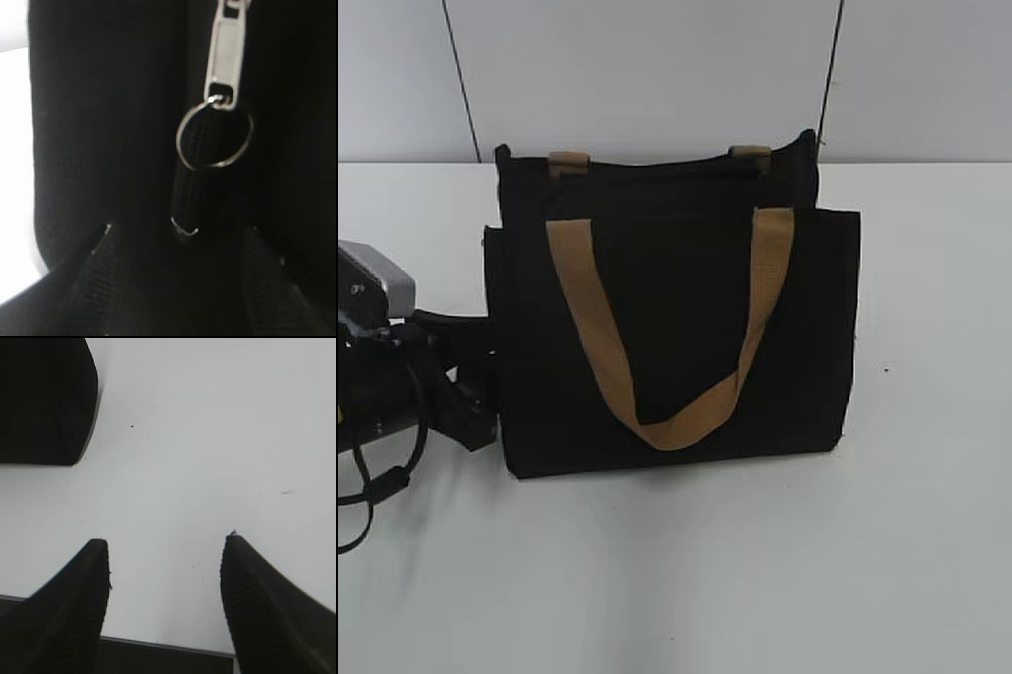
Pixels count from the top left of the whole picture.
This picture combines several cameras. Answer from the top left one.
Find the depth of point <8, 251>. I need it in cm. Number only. 17.4
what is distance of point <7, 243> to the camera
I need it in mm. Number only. 178
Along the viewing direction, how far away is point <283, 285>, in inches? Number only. 3.3
